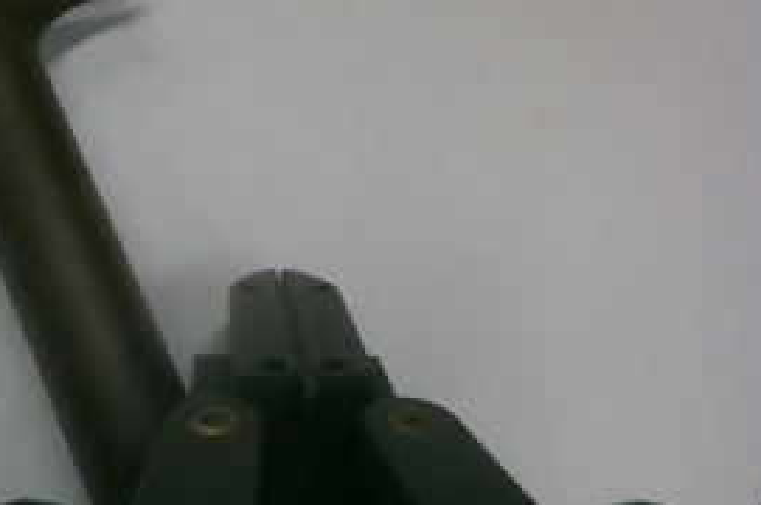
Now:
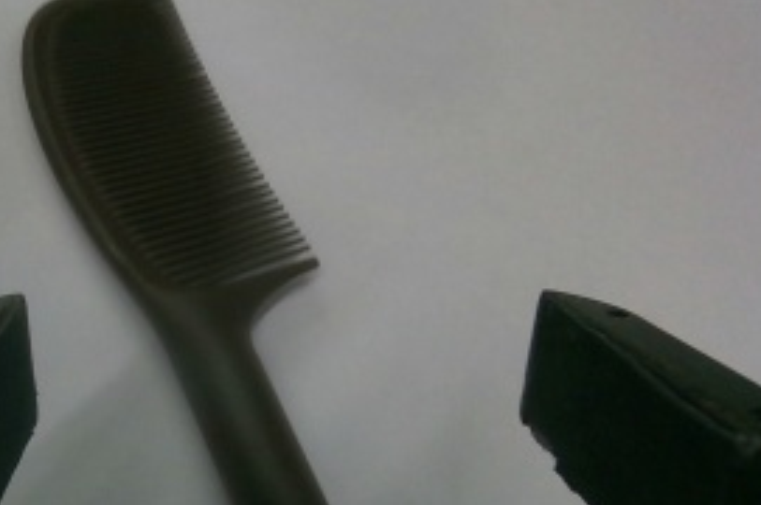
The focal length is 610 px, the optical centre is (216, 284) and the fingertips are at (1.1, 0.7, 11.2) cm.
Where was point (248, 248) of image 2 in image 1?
out of view
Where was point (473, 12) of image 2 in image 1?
out of view
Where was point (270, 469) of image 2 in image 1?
[37, 183]
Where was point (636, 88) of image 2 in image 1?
out of view
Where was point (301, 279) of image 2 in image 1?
[123, 3]
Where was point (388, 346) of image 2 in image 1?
[231, 101]
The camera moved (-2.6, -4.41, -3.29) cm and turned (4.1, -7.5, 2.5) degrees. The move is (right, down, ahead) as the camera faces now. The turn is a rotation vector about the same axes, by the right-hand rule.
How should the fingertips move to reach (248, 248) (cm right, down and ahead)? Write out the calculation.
In image 1: out of view, so can't triangulate
Depth by eye ≈ 15.8 cm
Right of the camera = (x - centre x) × depth / focal length = (248 - 216) × 15.8 / 610 = 0.8 cm
Down from the camera = (y - centre y) × depth / focal length = (248 - 284) × 15.8 / 610 = -0.9 cm
Offset = (right, down, depth) - fingertips = (0.8, -0.9, 15.8) - (1.1, 0.7, 11.2) = (-0.3, -1.6, 4.6) cm
Would the fingertips close on that exact spot? no
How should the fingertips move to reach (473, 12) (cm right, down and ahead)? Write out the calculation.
In image 1: out of view, so can't triangulate
Depth by eye ≈ 20.7 cm
Right of the camera = (x - centre x) × depth / focal length = (473 - 216) × 20.7 / 610 = 8.7 cm
Down from the camera = (y - centre y) × depth / focal length = (12 - 284) × 20.7 / 610 = -9.2 cm
Offset = (right, down, depth) - fingertips = (8.7, -9.2, 20.7) - (1.1, 0.7, 11.2) = (7.6, -9.9, 9.5) cm
Would the fingertips close on that exact spot? no
